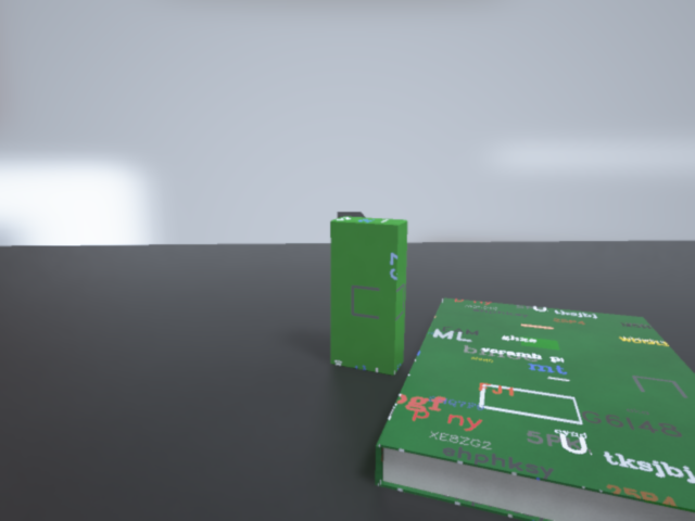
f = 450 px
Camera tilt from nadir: 78 deg
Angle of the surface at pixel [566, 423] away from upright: 90 deg
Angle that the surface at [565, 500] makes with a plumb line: 0 deg
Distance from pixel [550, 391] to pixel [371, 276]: 10 cm
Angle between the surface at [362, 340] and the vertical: 0 deg
